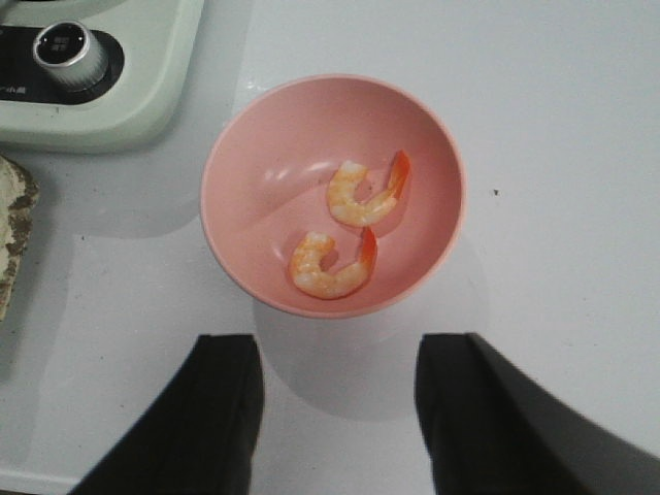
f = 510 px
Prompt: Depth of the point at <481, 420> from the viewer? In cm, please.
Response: 8.7 cm.

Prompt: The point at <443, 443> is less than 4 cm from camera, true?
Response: No.

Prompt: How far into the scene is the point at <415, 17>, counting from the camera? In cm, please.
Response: 36.6 cm.

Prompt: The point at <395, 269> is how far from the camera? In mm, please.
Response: 280 mm.

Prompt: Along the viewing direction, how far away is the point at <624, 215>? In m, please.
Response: 0.306 m.

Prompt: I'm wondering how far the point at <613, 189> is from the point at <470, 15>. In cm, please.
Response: 15.5 cm.

